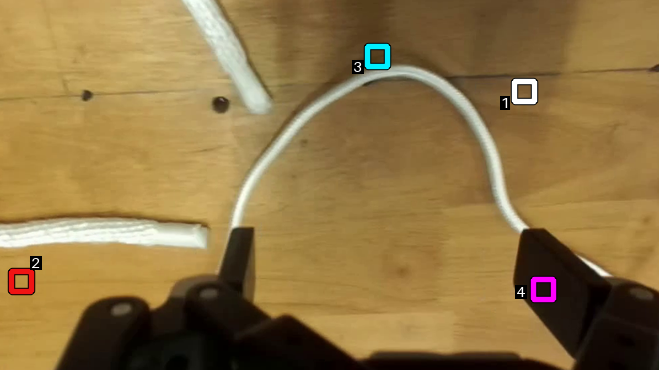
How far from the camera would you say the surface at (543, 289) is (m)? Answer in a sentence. Seen from the camera, the surface at (543, 289) lies at a depth of 0.148 m.
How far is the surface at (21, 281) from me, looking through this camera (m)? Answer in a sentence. Along the camera's viewing axis, the surface at (21, 281) is 0.305 m out.
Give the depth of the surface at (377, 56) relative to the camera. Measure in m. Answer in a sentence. The distance from the camera to the surface at (377, 56) is 0.251 m.
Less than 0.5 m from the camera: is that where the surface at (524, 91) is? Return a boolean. True
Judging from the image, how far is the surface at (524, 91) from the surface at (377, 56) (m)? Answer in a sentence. A straight line from the surface at (524, 91) to the surface at (377, 56) would be 0.080 m long.
